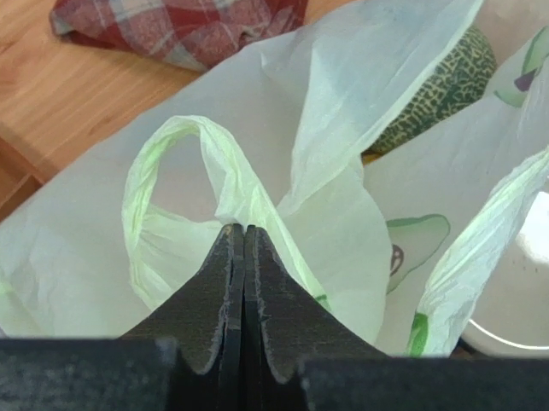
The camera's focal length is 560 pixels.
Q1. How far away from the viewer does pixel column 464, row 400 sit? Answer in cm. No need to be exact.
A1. 3 cm

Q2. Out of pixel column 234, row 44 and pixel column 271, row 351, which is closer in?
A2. pixel column 271, row 351

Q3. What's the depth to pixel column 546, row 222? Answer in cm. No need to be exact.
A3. 46 cm

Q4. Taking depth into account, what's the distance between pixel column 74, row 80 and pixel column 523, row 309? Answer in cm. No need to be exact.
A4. 42 cm

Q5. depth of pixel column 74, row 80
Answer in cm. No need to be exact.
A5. 49 cm

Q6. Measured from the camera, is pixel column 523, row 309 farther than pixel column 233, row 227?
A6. yes

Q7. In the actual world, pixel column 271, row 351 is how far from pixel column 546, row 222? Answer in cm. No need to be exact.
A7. 44 cm

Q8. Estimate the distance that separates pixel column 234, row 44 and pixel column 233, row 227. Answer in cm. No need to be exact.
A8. 31 cm

